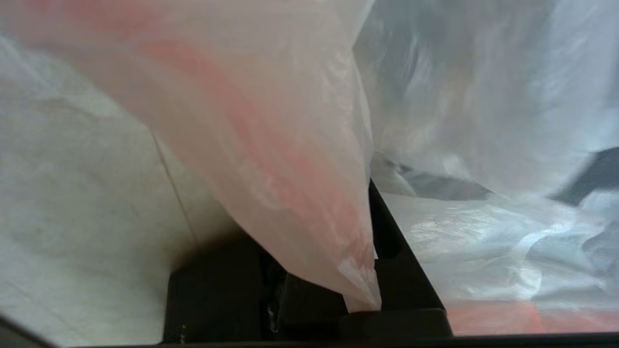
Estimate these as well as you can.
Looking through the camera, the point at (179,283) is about 0.506 m away.
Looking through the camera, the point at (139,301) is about 0.641 m away.
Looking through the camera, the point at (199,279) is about 0.486 m away.
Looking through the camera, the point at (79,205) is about 0.443 m away.
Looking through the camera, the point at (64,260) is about 0.514 m away.
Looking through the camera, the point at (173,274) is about 0.532 m away.
